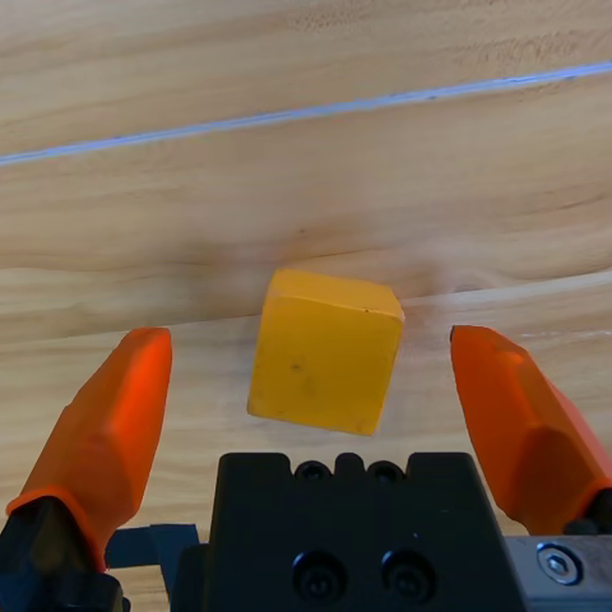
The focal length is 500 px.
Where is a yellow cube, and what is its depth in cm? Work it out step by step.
Position in the image: (327, 348)
Edge pixels: (258, 339), (394, 363)
Span in pixels = √((394 − 258)² + (363 − 339)²) = 138 px
Physical span ≈ 4.0 cm
Distance from the camera = focal length × physical span / span in pixels = 500 × 4.0 / 138 = 14.5 cm
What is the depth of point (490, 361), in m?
0.12
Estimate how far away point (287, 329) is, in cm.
14.2
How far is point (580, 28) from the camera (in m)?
0.15
